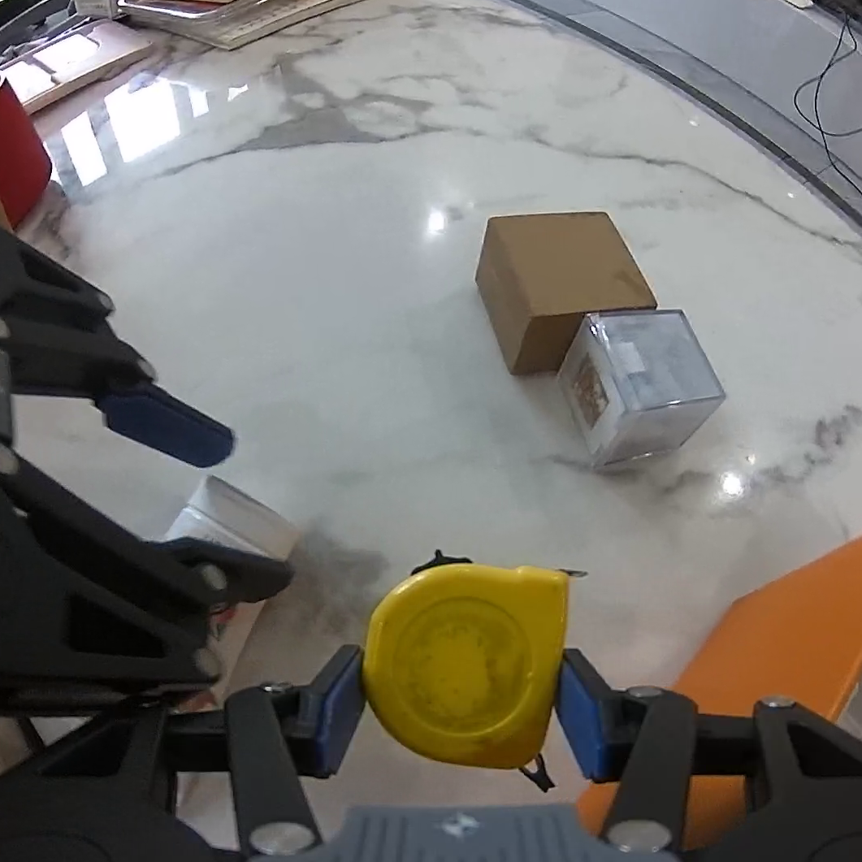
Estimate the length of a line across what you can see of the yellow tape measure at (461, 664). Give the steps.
True span ≈ 4.8 cm
Endpoints: (452, 764), (472, 563)
Span in the image = √((472 − 452)² + (764 − 563)²) = 202 px
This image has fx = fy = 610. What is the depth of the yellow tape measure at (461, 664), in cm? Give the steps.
Distance = focal length × true span / span in the image = 610 × 4.8 / 202 = 14.5 cm
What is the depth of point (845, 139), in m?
1.068
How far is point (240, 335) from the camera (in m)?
0.260
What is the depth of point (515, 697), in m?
0.138
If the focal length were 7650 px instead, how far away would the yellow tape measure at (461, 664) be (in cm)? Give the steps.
Distance = focal length × true span / span in the image = 7650 × 4.8 / 202 = 181.8 cm
